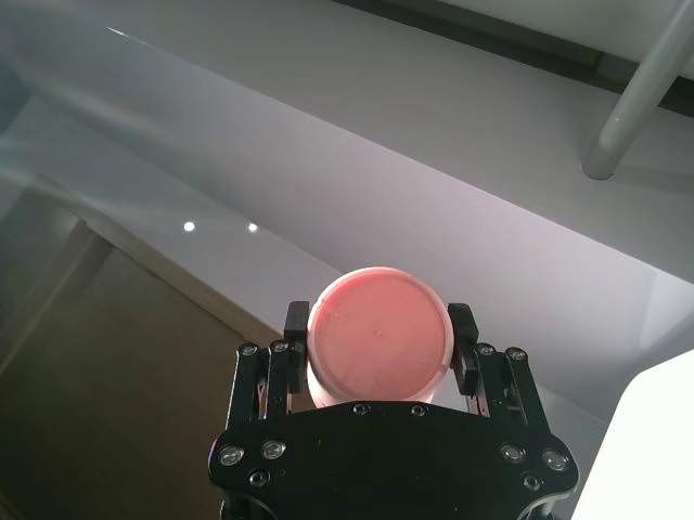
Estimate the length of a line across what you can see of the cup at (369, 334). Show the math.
True size ≈ 5.4 cm
Endpoints: (307, 338), (452, 331)
Size in pixels = √((452 - 307)² + (338 - 331)²) = 145 px
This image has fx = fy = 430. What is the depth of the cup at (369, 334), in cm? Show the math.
Depth = focal length · true size / size in pixels = 430 · 5.4 / 145 = 16.0 cm
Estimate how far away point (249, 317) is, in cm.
121.2
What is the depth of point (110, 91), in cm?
119.6
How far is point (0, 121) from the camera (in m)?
1.57
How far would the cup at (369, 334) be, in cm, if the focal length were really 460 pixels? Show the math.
Depth = focal length · true size / size in pixels = 460 · 5.4 / 145 = 17.1 cm
